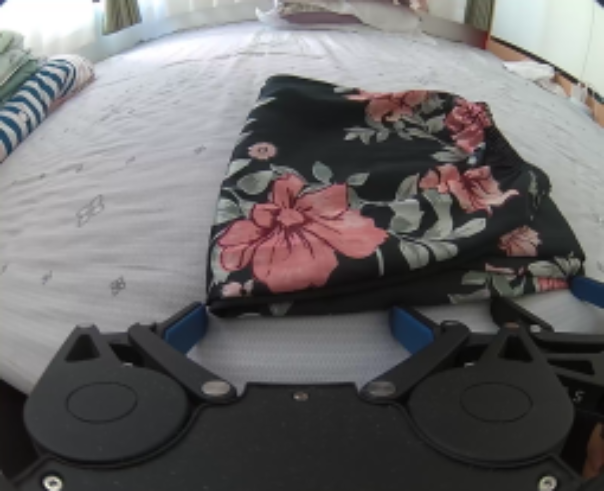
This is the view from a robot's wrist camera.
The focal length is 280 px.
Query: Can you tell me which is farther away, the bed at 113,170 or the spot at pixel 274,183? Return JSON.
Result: {"value": "bed at 113,170"}
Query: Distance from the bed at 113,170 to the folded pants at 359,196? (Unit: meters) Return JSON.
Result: {"value_m": 0.255}
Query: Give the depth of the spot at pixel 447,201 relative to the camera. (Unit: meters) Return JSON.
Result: {"value_m": 0.186}
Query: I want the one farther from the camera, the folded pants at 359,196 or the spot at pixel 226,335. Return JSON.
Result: {"value": "folded pants at 359,196"}
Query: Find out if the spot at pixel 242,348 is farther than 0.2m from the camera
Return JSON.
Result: {"value": false}
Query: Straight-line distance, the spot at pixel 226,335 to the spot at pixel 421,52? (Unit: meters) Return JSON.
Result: {"value_m": 0.967}
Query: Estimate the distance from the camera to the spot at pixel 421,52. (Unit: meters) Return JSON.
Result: {"value_m": 0.716}
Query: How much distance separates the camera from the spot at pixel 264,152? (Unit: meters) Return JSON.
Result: {"value_m": 0.233}
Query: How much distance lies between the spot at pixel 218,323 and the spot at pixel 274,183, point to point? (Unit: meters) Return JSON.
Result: {"value_m": 0.110}
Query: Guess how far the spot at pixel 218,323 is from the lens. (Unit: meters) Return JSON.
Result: {"value_m": 0.147}
